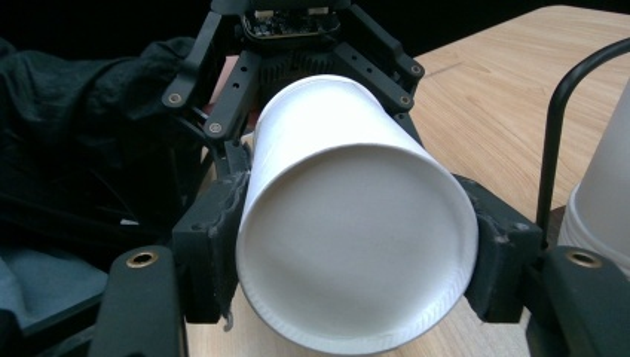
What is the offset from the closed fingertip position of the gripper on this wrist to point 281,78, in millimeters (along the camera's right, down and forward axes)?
(-29, -68, 87)

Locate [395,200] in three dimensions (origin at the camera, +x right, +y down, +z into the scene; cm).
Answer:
(1.9, 0.5, 7.3)

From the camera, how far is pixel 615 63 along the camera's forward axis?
1.141ft

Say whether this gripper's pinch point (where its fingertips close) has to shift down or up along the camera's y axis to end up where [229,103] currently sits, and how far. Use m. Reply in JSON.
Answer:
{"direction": "up", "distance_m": 0.046}

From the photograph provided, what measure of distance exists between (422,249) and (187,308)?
5.5 cm

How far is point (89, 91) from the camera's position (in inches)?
12.09

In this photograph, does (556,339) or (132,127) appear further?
(132,127)

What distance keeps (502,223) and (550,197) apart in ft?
0.465

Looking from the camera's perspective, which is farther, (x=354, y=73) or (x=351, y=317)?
(x=354, y=73)

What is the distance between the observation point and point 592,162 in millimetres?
156

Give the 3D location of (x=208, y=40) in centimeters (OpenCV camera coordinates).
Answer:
(-6.0, -7.8, 18.3)

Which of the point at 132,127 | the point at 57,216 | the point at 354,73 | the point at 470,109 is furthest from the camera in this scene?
the point at 470,109

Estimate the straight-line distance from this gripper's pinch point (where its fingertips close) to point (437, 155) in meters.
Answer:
0.241

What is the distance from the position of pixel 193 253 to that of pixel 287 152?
0.030 m

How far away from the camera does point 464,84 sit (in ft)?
1.344

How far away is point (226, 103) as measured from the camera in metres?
0.171

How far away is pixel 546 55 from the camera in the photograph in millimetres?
403

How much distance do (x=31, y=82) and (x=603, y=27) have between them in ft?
2.147

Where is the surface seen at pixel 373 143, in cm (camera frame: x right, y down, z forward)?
(1.2, -0.7, 6.6)

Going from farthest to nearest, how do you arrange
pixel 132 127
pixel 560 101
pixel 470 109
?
pixel 470 109 > pixel 132 127 > pixel 560 101

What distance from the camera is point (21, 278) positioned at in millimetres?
245

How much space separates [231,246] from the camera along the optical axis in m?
0.079

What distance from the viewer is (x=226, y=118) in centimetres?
16.6

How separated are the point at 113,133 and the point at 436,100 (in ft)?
1.192

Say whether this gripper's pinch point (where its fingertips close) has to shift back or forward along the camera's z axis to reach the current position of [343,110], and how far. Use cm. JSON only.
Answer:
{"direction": "back", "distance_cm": 2.9}

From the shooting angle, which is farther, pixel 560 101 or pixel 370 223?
pixel 560 101

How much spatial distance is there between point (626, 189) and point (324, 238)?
0.143 meters
